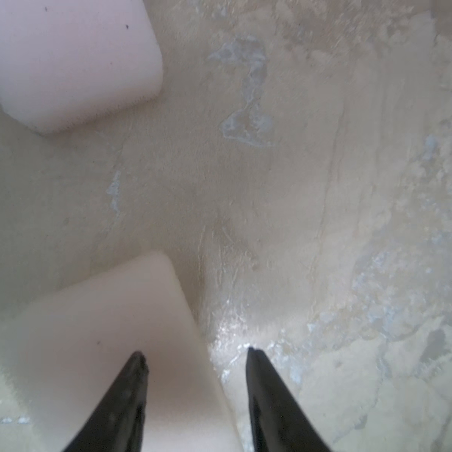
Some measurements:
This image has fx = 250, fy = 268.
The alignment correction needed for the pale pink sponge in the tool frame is 49 mm to the left and 95 mm up.
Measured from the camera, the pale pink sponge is 98 mm away.
